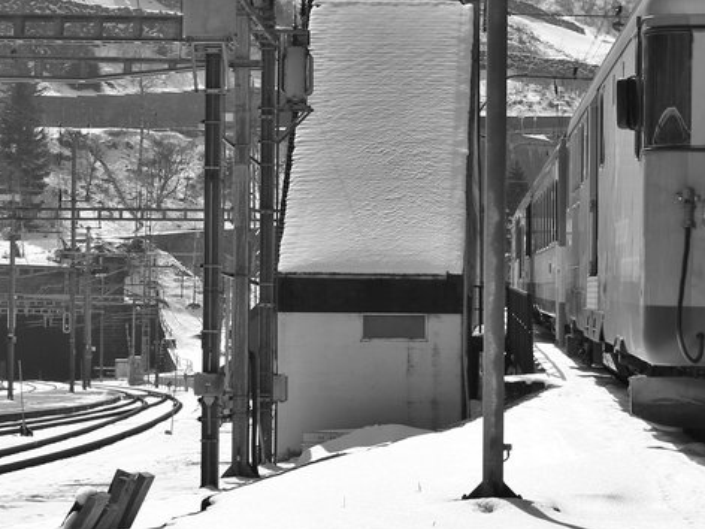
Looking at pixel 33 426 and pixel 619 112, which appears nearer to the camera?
pixel 619 112

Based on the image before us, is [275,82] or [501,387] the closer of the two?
[501,387]

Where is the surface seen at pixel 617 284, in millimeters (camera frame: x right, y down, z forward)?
(2226, 171, 14936)

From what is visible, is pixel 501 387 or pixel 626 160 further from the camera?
pixel 626 160

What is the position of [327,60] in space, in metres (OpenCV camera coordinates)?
(-0.34, -2.81, 24.58)

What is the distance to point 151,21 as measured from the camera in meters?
39.0

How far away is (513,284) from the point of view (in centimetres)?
4016

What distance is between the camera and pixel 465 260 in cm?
2311

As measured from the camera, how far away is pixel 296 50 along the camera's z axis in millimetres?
21585

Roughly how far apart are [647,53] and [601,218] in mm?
4006

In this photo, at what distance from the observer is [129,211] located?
58.2 meters

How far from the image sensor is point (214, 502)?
11.4 m

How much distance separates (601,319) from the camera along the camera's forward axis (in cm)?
1726

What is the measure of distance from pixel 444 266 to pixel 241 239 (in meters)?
3.32

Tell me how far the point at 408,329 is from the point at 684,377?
387 inches

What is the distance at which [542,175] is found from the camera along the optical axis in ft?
95.9

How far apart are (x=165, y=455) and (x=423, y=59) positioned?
28.6ft

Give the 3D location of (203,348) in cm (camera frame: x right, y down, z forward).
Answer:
(-157, 89, 1918)

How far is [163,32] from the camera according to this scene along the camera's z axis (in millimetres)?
46279

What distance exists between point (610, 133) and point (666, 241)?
10.2 feet

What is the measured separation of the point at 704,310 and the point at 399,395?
416 inches

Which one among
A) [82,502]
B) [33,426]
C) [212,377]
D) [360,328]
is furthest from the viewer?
[33,426]

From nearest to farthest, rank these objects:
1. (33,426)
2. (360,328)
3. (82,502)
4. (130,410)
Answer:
(82,502), (360,328), (33,426), (130,410)
